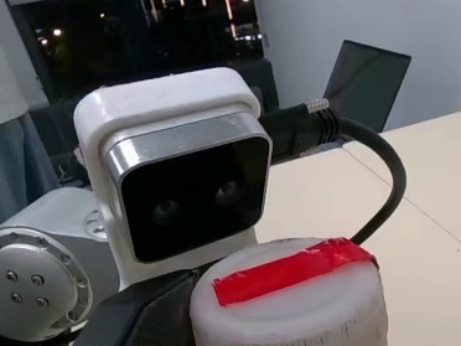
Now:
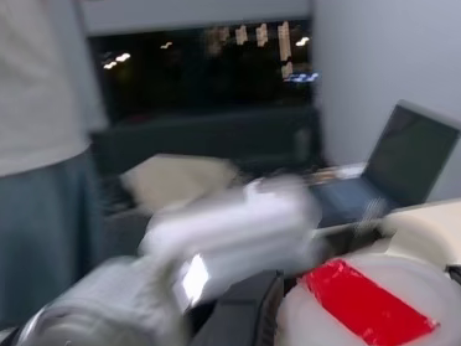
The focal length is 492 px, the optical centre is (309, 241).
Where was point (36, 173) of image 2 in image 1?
out of view
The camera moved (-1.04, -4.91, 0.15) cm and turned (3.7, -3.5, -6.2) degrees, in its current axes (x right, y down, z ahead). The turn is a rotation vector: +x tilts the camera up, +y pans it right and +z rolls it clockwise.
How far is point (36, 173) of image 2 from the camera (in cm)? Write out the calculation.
Same point in image 1: out of view, so can't triangulate
Depth ≈ 75.0 cm
